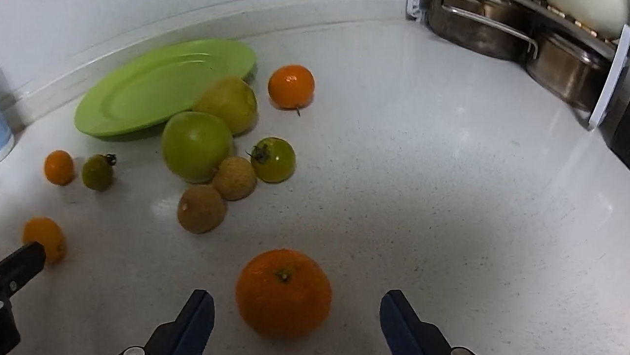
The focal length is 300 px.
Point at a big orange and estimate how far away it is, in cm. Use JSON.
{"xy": [283, 292], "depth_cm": 11.8}
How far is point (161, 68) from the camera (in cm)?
34.2
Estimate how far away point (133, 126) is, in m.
0.23
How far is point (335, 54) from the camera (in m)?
0.35
